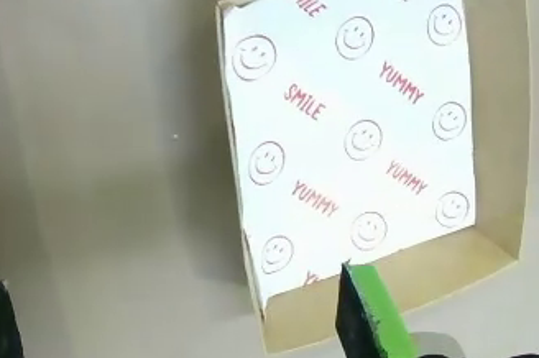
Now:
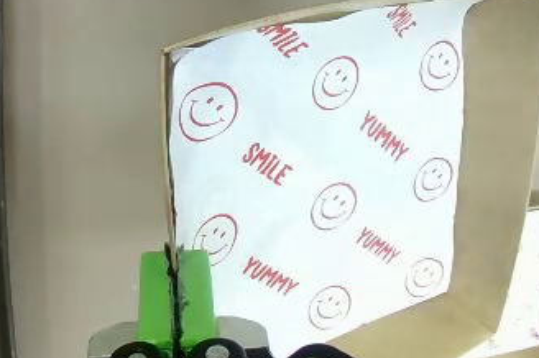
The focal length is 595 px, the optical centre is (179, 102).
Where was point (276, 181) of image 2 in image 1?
moved
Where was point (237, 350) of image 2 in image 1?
on the gripper
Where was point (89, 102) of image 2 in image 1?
out of view
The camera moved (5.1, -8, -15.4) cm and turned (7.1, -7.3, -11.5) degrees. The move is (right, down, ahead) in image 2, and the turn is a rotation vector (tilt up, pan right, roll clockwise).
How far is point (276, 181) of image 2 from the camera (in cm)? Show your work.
Same point in image 1: it moved, so can't triangulate
Estimated depth ≈ 16.0 cm
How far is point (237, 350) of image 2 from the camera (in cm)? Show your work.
Same point in image 1: it moves with the camera, so can't triangulate
Estimated depth ≈ 10.3 cm
